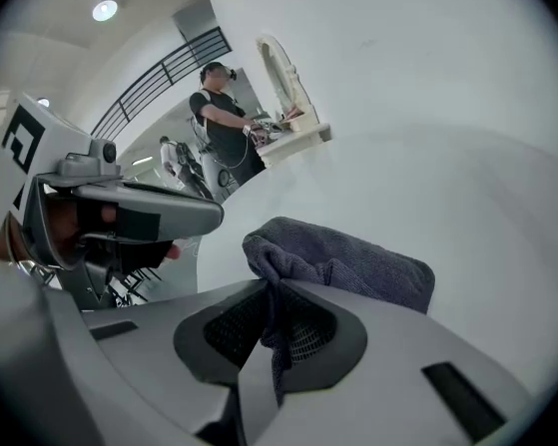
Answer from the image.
<question>Would you say the cloth at [350, 259] lies more than 6 cm from where the camera is? Reply YES or NO.</question>
<answer>YES</answer>
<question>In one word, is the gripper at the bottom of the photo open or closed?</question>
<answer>Closed</answer>
<question>Say which is more distant from the camera: the spot at pixel [163, 99] or the spot at pixel [145, 232].</question>
<answer>the spot at pixel [163, 99]</answer>
<question>What's the distance from my viewpoint to the spot at pixel [269, 176]?</question>
<answer>roughly 41.7 cm</answer>
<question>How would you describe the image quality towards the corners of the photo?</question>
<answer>Dark, with fisheye distortion</answer>
<question>Does the spot at pixel [150, 224] appear closer to the camera than the spot at pixel [399, 146] in this picture? Reply YES or NO.</question>
<answer>YES</answer>
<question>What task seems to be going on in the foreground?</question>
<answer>Handling or folding a towel</answer>
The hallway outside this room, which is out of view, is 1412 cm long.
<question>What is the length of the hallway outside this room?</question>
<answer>1412 cm</answer>
